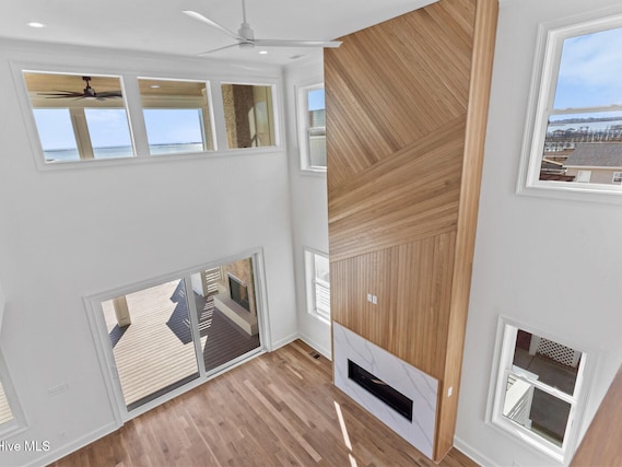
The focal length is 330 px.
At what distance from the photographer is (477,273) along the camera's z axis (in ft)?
12.3

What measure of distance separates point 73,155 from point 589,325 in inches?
227

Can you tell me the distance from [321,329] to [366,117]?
3.88 meters

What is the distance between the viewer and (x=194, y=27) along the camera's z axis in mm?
3303

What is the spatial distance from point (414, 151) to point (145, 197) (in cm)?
350

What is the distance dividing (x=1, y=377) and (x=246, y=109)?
15.9ft

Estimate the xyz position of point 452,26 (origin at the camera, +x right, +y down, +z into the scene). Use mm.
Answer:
(1267, -1863, 3034)

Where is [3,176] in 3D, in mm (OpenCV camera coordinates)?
(-3319, -614, 3493)

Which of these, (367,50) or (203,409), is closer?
(367,50)

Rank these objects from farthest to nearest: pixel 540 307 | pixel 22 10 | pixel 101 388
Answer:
1. pixel 101 388
2. pixel 540 307
3. pixel 22 10

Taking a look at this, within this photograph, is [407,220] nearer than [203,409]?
Yes

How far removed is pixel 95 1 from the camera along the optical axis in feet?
8.43

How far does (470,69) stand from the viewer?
301 cm

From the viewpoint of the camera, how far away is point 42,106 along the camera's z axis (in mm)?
3756

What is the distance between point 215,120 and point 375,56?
2535mm

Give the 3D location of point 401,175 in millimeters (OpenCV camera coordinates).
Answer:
(1012, -649, 3756)

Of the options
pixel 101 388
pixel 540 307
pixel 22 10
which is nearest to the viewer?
pixel 22 10

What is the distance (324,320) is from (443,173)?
366 centimetres

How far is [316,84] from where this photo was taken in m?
5.08

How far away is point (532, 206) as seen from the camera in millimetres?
3209

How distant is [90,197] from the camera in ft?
13.3

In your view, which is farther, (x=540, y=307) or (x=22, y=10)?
(x=540, y=307)

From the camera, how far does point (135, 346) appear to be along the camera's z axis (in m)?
5.39
